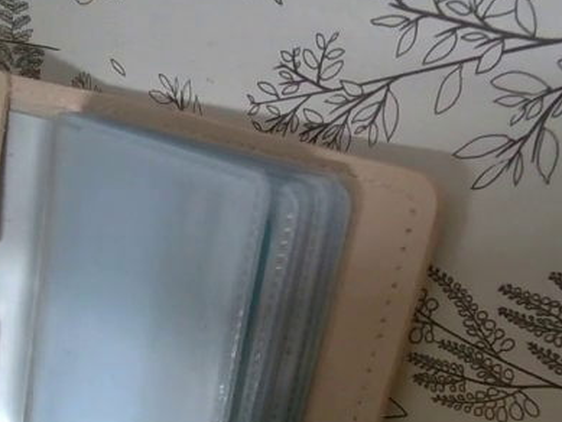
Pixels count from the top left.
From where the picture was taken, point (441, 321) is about 0.09 metres away.
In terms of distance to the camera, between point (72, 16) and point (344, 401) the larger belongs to point (72, 16).
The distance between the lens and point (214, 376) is 0.10 metres.
